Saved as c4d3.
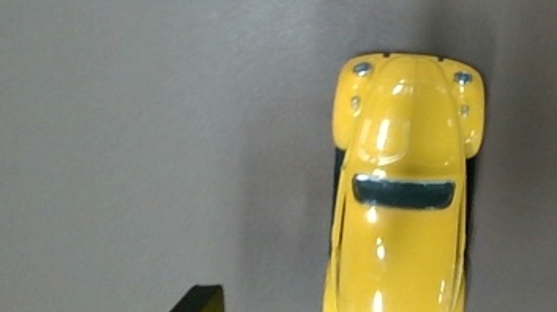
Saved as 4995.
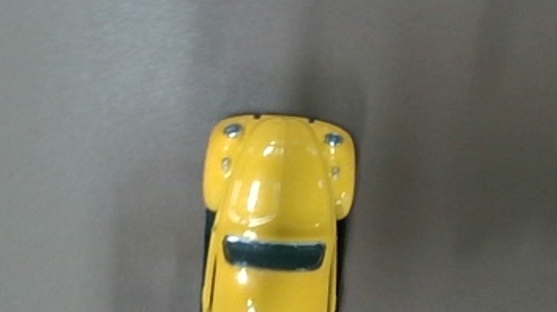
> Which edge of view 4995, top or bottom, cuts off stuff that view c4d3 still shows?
bottom
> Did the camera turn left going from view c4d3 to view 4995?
no
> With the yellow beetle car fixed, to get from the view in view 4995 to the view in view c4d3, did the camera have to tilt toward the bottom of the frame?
yes
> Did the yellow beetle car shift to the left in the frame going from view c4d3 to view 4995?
yes
